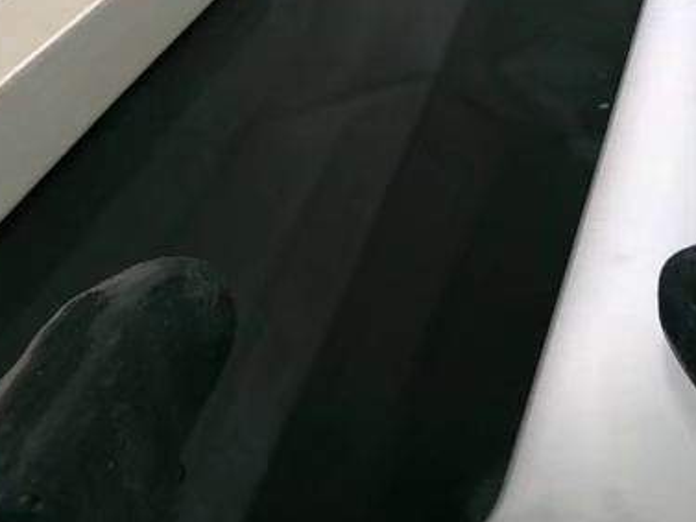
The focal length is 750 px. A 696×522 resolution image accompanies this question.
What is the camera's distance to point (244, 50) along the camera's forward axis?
0.320 meters

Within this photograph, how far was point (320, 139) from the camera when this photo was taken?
0.251 m

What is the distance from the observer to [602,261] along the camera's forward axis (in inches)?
5.76

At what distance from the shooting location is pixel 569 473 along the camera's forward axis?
10.9cm

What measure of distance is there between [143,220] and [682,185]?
0.158m

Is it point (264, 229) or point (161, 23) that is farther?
point (161, 23)

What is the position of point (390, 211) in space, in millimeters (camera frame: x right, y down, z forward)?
(12, -15, 215)

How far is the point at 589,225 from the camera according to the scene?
0.161 meters

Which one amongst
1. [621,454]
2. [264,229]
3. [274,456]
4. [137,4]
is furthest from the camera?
[137,4]

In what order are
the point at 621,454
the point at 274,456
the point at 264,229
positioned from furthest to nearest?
the point at 264,229
the point at 274,456
the point at 621,454

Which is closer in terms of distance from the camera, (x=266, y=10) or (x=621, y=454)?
(x=621, y=454)

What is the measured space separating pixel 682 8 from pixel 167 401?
214 mm

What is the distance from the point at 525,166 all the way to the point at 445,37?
92 millimetres

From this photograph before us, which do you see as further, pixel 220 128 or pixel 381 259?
pixel 220 128

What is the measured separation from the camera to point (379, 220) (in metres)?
0.213

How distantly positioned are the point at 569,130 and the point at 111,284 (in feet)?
0.594

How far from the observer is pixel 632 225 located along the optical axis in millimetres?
151

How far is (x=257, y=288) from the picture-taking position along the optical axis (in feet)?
0.659

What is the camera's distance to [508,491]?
0.116 meters

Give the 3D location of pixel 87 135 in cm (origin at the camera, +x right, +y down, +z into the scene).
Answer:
(-9.9, -4.8, 28.8)

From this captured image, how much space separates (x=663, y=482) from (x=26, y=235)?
0.682ft

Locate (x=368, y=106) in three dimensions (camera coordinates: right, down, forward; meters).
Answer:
(0.007, -0.055, 0.262)

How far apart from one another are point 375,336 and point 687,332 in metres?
0.094
